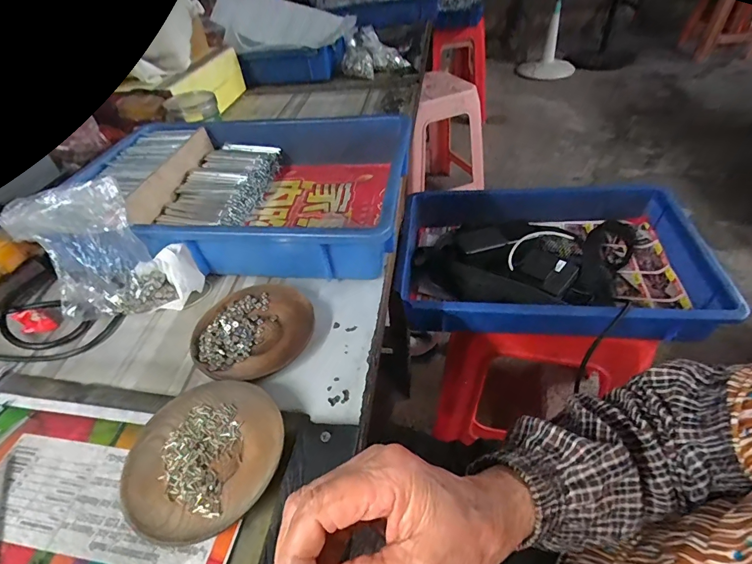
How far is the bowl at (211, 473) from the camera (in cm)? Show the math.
Edges: (201, 385), (201, 541)
Real span: about 11.9 cm
Span in pixels = 541 - 385 = 156 px
Focal length: about 390 px
Depth = focal length * real span / span in pixels = 390 * 11.9 / 156 = 29.8 cm
